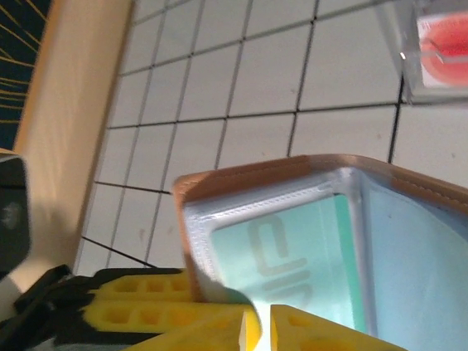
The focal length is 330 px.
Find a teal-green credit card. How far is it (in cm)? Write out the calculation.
Location: (291, 256)
Opposite edges: (222, 281), (356, 262)
Size in pixels = sqrt((356 - 222)^2 + (281 - 262)^2) = 135 px
Physical size: about 5.2 cm
Depth = focal length * physical size / size in pixels = 330 * 5.2 / 135 = 12.7 cm
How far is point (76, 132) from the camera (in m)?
0.63
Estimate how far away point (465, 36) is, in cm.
20.3
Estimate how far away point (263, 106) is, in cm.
36.1
